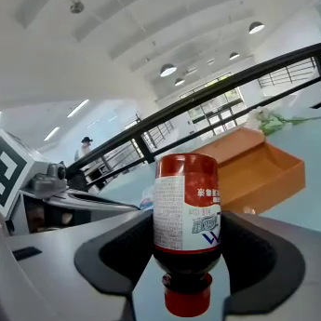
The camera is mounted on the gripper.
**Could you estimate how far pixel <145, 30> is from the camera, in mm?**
Seen from the camera, pixel <145, 30> lies at a depth of 2744 mm.

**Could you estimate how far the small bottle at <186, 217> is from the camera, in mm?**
Seen from the camera, the small bottle at <186, 217> lies at a depth of 78 mm.

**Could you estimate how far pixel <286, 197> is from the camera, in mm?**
Seen from the camera, pixel <286, 197> lies at a depth of 173 mm.

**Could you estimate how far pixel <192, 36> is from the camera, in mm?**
Seen from the camera, pixel <192, 36> lies at a depth of 3186 mm.

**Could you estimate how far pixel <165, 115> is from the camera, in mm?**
Seen from the camera, pixel <165, 115> lies at a depth of 819 mm.

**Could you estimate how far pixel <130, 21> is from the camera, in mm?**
Seen from the camera, pixel <130, 21> lies at a depth of 2331 mm.

